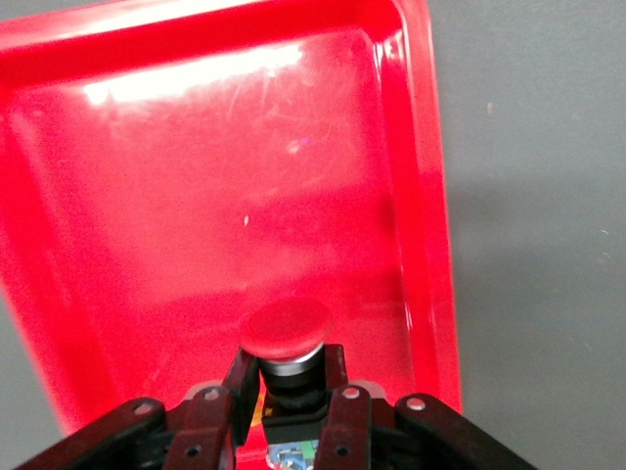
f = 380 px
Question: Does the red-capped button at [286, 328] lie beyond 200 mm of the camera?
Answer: no

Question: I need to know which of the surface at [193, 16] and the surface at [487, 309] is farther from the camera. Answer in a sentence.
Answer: When the surface at [193, 16] and the surface at [487, 309] are compared by camera distance, the farther is the surface at [487, 309].

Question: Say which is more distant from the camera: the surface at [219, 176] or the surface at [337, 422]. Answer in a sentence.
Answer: Seen from the camera, of the surface at [219, 176] and the surface at [337, 422] the further one is the surface at [219, 176].

